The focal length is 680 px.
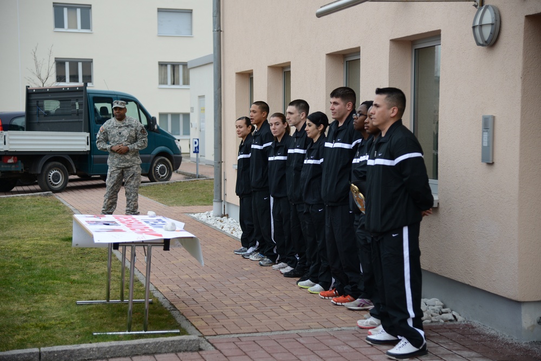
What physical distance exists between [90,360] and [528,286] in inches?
135

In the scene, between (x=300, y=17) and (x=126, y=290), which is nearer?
(x=126, y=290)

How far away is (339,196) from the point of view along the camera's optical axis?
6.52m

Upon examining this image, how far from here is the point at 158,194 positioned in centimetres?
1756

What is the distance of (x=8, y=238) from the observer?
10.5 m

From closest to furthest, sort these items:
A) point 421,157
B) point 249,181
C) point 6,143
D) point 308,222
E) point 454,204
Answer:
1. point 421,157
2. point 454,204
3. point 308,222
4. point 249,181
5. point 6,143

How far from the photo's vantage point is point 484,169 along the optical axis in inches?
225

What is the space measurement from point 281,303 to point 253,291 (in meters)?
0.62

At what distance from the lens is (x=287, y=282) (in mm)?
7816

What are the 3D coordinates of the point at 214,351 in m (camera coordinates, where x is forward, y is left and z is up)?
(5.26, 0.43, -1.33)

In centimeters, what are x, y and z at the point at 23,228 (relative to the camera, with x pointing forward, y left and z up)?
(1160, 424, -83)

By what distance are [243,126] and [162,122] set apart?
2867 cm

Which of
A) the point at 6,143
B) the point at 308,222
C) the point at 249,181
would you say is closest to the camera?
the point at 308,222

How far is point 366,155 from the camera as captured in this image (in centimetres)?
592

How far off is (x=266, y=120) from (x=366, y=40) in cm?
191

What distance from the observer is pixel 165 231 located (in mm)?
5688

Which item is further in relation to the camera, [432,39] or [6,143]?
[6,143]

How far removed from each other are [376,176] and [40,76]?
3178cm

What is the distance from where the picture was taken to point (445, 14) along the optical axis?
247 inches

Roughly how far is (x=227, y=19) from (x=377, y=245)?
8874 millimetres

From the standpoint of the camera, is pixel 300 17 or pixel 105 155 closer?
pixel 300 17

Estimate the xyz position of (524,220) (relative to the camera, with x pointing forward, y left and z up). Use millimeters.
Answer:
(5348, -2004, -312)

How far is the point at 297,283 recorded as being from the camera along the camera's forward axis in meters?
7.68
